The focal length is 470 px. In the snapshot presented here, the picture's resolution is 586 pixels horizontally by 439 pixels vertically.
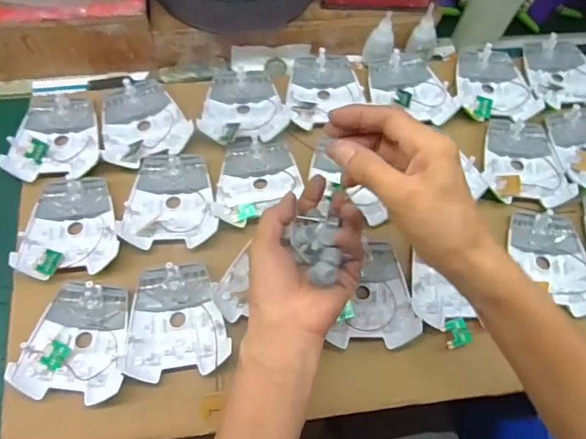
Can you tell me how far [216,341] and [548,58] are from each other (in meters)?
0.544

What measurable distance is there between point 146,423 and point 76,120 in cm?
34.8

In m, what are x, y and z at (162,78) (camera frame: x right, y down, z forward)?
(-0.163, -0.176, 0.587)

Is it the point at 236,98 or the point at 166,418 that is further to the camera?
the point at 236,98

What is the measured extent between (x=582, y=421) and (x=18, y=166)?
0.569 m

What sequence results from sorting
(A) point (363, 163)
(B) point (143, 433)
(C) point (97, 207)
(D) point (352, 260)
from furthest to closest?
(C) point (97, 207) > (B) point (143, 433) > (D) point (352, 260) > (A) point (363, 163)

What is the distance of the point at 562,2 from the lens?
65.8cm

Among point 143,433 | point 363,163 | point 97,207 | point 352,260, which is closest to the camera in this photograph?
point 363,163

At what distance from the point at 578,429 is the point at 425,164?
219mm

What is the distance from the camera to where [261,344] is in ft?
1.172

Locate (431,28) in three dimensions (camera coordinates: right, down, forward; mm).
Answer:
(168, -233, 574)

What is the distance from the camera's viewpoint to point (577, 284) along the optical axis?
490 millimetres

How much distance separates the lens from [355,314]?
47.4 centimetres

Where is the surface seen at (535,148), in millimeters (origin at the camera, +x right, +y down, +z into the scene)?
(284, -84, 554)

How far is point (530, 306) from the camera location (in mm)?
314

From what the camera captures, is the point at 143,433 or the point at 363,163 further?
the point at 143,433

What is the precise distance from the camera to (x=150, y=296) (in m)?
0.472

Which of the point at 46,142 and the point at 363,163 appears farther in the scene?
the point at 46,142

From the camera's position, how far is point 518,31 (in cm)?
66.4

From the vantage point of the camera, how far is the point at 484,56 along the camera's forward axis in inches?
23.48

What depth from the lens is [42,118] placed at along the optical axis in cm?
54.7

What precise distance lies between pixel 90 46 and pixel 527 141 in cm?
52.3

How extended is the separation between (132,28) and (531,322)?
49.7cm
